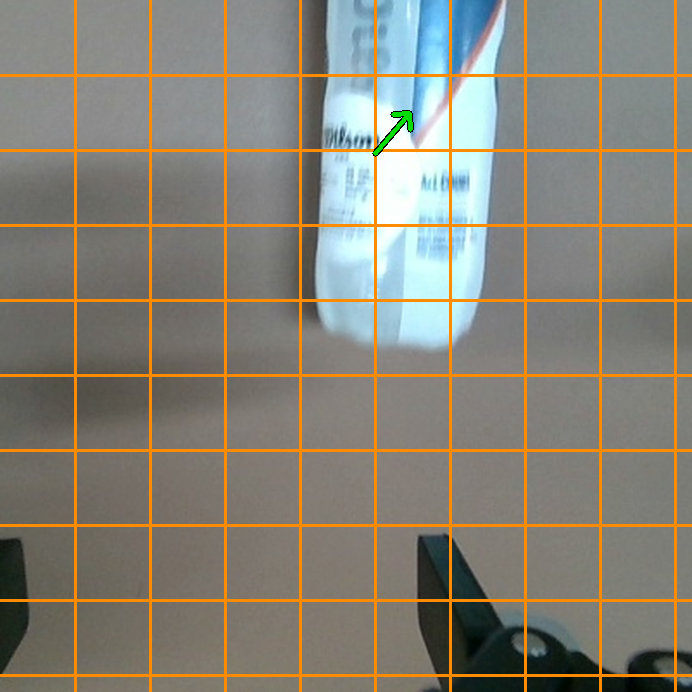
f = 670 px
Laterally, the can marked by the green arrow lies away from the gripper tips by 66 mm right.
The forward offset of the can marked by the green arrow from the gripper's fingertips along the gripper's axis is 101 mm.
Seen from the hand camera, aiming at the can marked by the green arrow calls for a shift up.
